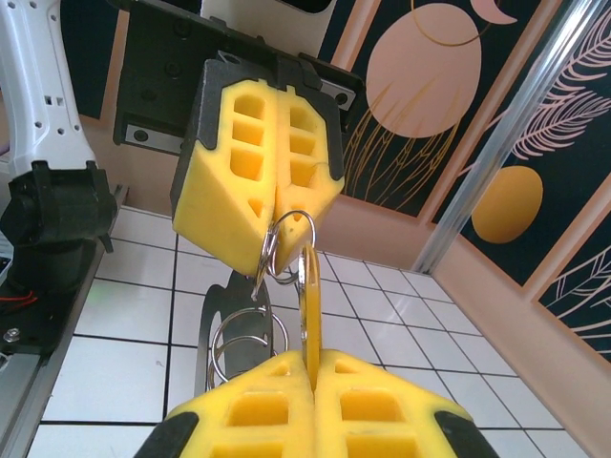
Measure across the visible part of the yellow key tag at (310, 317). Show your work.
Real span: about 3.1 cm
Edge pixels: (307, 244), (313, 389)
Span in pixels = sqrt((313 - 307)^2 + (389 - 244)^2) = 145 px
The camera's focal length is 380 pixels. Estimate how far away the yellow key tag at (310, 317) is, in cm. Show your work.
Distance = focal length * real span / span in pixels = 380 * 3.1 / 145 = 8.1 cm
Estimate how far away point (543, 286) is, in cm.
70.9
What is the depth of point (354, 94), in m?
0.176
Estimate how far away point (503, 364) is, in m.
0.687
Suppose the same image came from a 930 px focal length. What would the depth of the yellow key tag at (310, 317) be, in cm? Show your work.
Distance = focal length * real span / span in pixels = 930 * 3.1 / 145 = 19.9 cm
